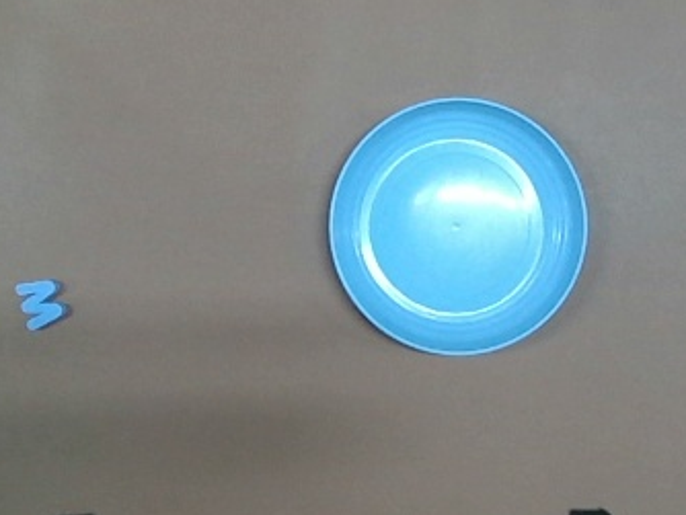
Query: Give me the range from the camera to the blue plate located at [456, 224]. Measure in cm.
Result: 62.4
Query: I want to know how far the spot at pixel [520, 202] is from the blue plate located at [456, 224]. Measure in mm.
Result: 53
